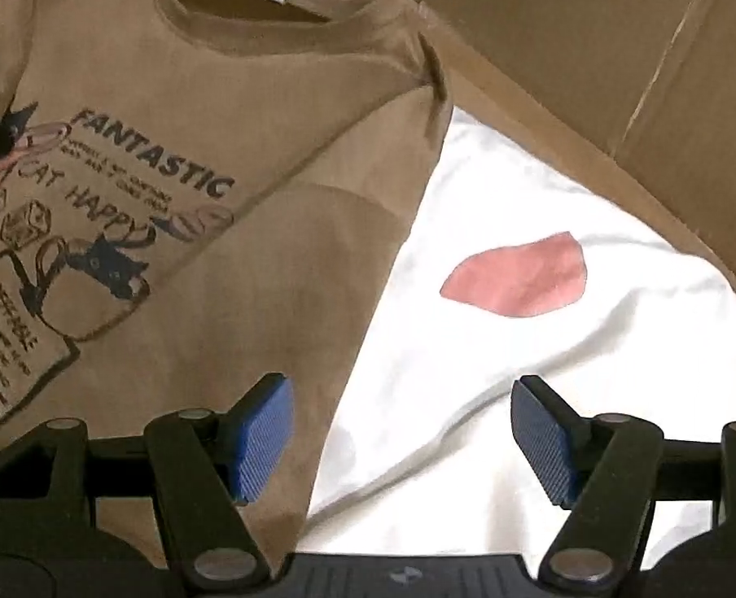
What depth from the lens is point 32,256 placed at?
277mm

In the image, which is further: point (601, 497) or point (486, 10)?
point (486, 10)

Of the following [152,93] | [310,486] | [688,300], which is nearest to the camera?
[310,486]

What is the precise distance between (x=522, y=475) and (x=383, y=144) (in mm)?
188

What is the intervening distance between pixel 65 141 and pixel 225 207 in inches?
4.42

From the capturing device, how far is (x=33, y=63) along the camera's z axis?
34.3 cm

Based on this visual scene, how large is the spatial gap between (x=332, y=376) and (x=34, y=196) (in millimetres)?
192

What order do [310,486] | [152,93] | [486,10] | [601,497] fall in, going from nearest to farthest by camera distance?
[601,497], [310,486], [152,93], [486,10]

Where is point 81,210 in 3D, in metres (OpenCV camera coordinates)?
(-0.152, -0.044, 0.293)

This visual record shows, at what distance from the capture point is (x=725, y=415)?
26.6 cm

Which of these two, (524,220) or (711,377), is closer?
(711,377)

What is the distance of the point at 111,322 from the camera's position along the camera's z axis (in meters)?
0.266

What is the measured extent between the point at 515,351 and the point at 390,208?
0.095 metres

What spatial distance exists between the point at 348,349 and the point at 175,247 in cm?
10.1

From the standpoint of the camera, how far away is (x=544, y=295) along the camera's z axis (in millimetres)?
297

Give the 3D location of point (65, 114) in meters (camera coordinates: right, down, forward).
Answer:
(-0.187, -0.108, 0.326)

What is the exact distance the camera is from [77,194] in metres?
0.298

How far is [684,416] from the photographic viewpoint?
10.43 inches

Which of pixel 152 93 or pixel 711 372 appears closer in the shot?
pixel 711 372

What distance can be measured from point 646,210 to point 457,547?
25.9 cm

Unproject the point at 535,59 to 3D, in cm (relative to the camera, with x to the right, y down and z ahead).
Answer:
(12.0, -17.2, 40.3)

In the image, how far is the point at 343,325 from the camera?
275 millimetres

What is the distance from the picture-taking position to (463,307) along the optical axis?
0.959 ft
